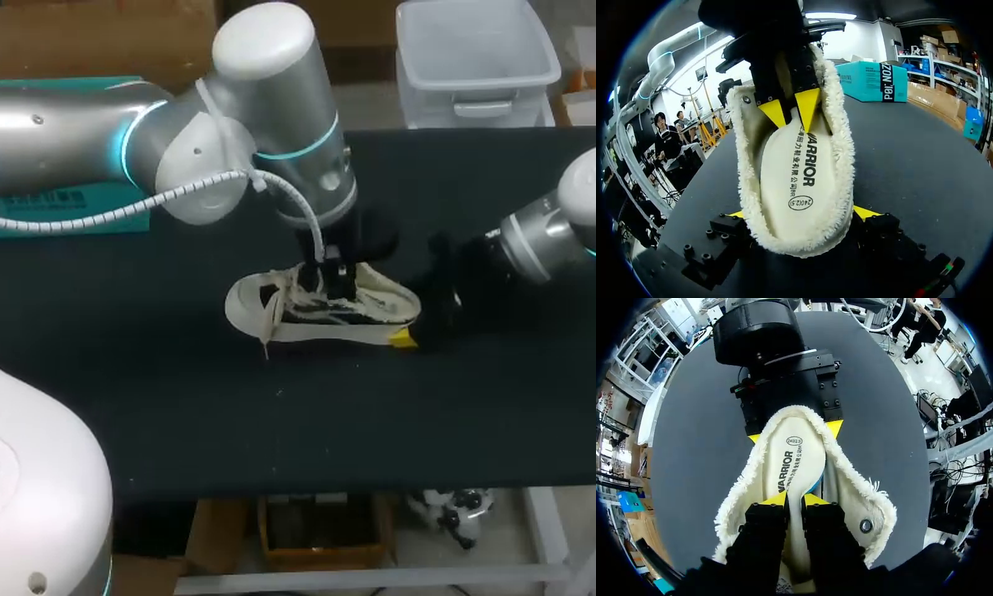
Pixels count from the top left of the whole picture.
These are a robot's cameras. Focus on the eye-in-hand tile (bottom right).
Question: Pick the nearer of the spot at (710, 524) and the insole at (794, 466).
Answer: the insole at (794, 466)

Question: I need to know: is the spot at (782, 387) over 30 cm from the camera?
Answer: no

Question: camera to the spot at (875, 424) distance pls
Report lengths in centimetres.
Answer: 16.5 cm

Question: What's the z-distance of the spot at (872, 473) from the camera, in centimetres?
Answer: 15.1 cm

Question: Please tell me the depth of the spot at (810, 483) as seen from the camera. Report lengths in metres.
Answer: 0.100 m

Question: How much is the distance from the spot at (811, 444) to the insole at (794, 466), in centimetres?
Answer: 2.7 cm

